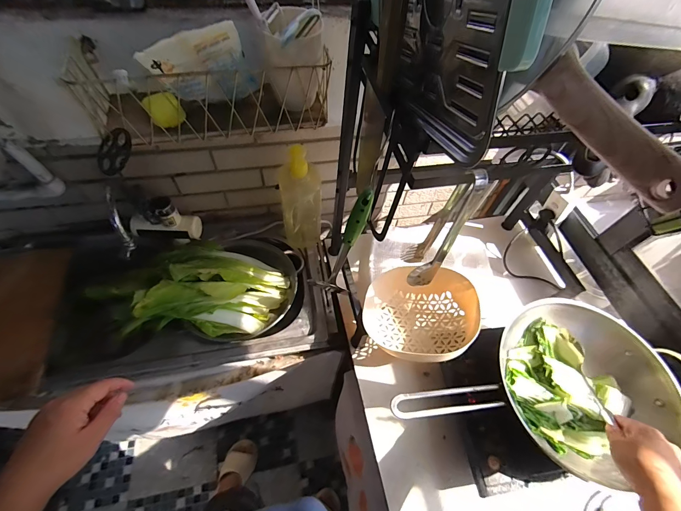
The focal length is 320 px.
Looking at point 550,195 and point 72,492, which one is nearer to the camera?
point 550,195

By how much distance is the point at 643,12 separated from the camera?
0.933 feet

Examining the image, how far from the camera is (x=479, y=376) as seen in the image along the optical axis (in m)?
0.61

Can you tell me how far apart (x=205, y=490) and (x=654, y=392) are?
4.500 feet

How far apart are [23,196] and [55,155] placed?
147 millimetres

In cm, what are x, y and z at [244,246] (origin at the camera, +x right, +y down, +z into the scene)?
(-25.2, -2.4, 82.9)

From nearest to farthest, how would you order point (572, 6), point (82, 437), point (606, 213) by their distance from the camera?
point (572, 6)
point (82, 437)
point (606, 213)

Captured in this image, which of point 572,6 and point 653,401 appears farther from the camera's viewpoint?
point 653,401

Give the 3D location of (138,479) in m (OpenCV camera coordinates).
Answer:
(-0.763, 0.845, 1.196)

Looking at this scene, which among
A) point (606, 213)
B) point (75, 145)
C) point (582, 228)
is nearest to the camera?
point (75, 145)

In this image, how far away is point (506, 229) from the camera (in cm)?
92.4

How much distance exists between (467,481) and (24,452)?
630 mm

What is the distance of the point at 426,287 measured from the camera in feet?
2.40

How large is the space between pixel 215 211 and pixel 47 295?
1.499 ft

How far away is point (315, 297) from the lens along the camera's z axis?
0.76 metres

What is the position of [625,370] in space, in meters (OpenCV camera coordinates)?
(0.535, 0.216, 0.594)

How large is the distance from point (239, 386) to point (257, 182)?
571 mm

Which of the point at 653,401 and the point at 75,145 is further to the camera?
the point at 75,145

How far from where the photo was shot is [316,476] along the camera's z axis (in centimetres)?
119.9

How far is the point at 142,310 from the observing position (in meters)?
0.63

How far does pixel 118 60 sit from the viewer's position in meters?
0.47

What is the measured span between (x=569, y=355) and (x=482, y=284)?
0.22 meters

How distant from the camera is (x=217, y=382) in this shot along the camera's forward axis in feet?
2.34
